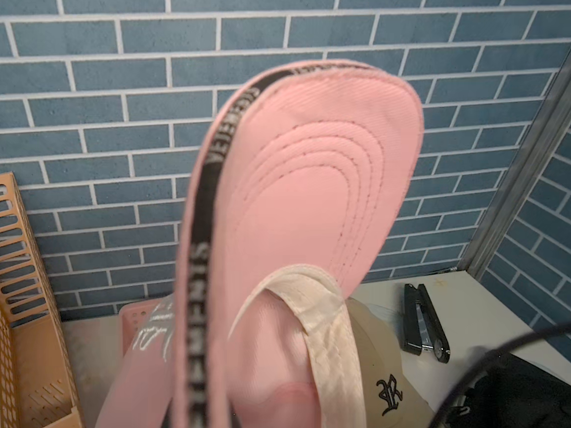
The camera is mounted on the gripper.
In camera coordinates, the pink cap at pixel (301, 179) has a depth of 11.9 centimetres.
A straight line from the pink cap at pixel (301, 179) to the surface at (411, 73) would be 49.9 centimetres long.
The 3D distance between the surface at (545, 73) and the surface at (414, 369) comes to 48.2 centimetres.
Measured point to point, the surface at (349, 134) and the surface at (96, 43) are 38.1 centimetres apart.
